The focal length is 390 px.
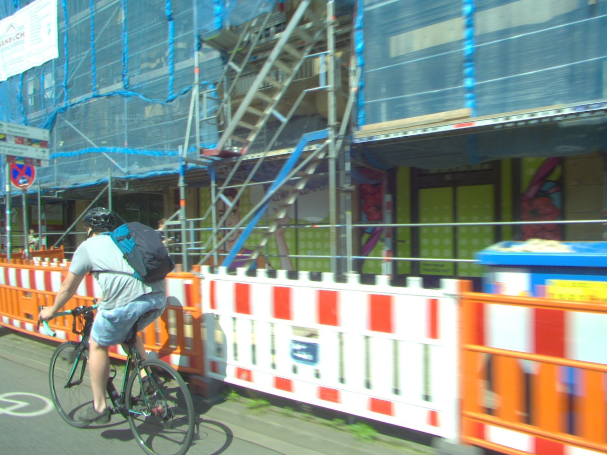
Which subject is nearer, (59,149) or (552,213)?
(552,213)

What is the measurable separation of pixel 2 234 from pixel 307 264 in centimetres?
1234

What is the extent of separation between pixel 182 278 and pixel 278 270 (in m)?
6.80

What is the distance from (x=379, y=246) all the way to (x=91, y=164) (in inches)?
282

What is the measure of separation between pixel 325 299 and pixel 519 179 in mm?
4198

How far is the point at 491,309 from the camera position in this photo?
6.73m

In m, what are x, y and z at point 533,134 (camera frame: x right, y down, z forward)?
(2.78, -1.08, 4.77)

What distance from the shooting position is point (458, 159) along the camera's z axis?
5473 millimetres

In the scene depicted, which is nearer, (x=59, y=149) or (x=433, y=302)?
(x=433, y=302)

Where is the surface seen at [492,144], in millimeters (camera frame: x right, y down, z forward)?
(2416, -1015, 5020)

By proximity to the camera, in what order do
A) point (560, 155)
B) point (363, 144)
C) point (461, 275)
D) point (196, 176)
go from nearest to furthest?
1. point (560, 155)
2. point (363, 144)
3. point (461, 275)
4. point (196, 176)

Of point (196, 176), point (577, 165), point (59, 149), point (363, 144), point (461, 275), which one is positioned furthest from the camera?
point (59, 149)

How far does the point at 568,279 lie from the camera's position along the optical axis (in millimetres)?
2590

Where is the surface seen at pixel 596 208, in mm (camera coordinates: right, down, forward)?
(4474, -278, 5997)

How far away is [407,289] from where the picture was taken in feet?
26.1

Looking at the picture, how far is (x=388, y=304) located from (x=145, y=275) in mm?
5637

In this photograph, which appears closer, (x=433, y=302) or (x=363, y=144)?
(x=363, y=144)

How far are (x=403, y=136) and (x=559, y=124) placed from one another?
1.78m

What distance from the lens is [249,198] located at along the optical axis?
31.6 feet

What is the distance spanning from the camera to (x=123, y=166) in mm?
8875

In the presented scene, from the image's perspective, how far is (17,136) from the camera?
6678 millimetres

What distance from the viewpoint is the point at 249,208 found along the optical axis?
9.81 m

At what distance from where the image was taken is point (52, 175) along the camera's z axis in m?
10.4
